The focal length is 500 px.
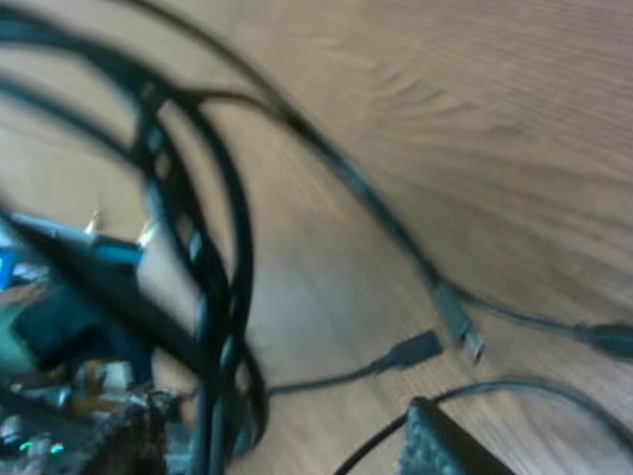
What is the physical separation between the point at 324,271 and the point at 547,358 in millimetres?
213

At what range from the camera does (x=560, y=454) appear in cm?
23.8

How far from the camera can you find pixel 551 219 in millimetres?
272

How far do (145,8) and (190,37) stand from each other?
0.277ft

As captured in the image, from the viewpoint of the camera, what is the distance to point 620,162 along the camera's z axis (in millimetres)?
250

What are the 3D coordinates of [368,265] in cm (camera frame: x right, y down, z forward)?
(4.0, 2.2, 38.8)

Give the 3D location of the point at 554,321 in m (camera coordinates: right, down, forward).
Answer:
(0.121, 0.043, 0.257)

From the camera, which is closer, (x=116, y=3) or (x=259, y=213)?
(x=259, y=213)

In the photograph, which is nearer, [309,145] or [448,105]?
[448,105]

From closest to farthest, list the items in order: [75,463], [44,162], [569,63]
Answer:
[75,463]
[569,63]
[44,162]

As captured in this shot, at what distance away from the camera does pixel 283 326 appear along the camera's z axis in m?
0.468

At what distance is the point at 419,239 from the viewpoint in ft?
1.150

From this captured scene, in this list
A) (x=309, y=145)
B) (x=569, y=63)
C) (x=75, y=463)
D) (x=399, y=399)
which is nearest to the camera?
(x=75, y=463)

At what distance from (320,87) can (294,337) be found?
26.4 centimetres

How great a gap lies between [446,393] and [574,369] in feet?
0.259

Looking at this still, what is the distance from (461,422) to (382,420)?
0.215ft

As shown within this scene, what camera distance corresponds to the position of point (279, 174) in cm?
55.6

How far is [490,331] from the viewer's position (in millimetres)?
286

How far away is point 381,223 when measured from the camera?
0.388 m

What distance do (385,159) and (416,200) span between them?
57mm

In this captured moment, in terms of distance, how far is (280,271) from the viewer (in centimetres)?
49.8

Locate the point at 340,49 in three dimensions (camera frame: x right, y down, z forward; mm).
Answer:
(24, -193, 509)

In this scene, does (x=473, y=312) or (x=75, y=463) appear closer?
(x=75, y=463)
